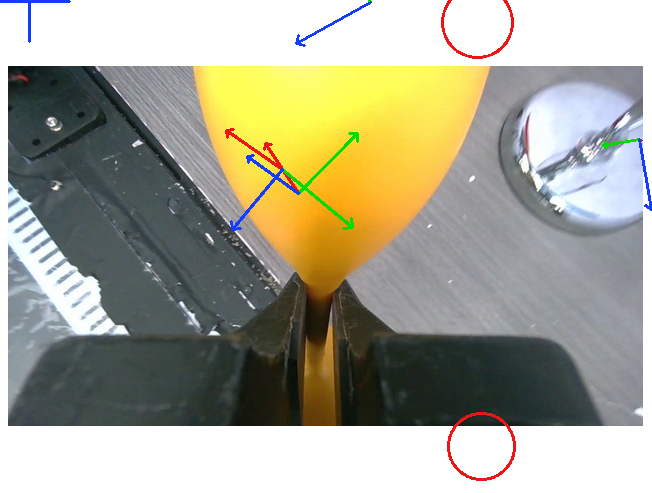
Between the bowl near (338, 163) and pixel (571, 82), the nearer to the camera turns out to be the bowl near (338, 163).
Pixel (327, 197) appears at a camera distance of 7 centimeters.
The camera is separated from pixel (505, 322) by 26 centimeters.
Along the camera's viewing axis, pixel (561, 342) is 26 centimeters out.
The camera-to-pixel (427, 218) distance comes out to 28 centimeters.
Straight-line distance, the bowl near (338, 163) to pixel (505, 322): 25 centimeters.
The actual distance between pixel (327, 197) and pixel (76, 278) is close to 26 centimeters.
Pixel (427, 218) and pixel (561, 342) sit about 15 centimeters from each other.
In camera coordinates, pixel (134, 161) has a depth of 27 centimeters.
